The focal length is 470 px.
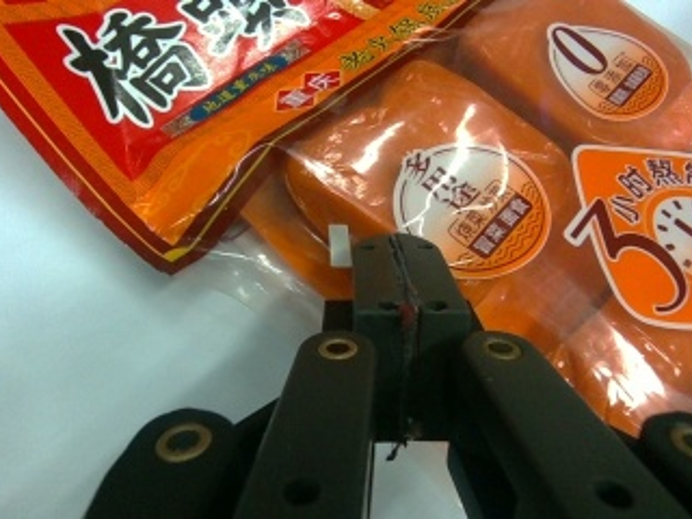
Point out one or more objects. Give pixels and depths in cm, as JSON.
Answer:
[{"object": "orange snack bag", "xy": [559, 204], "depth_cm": 10.3}]

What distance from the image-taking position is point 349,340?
7.3cm

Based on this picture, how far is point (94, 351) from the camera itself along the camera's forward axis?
0.107m

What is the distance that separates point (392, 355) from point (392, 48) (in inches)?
3.48

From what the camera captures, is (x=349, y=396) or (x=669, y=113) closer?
(x=349, y=396)

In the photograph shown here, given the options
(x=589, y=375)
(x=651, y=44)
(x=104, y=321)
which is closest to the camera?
(x=589, y=375)

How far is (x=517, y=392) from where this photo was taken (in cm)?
6.3

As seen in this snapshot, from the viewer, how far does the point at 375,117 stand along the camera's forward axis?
0.366 feet

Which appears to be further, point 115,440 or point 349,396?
point 115,440

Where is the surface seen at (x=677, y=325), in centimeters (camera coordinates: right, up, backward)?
(6.8, -1.4, -9.5)

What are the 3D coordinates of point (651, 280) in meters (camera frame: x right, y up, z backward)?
(0.065, -0.004, -0.098)

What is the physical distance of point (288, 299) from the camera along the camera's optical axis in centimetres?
10.3

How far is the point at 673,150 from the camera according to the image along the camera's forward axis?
123 millimetres

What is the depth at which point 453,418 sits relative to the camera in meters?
0.077

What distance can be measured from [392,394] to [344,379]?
0.048 feet

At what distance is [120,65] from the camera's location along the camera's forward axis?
12.0cm

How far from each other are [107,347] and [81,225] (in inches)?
1.30
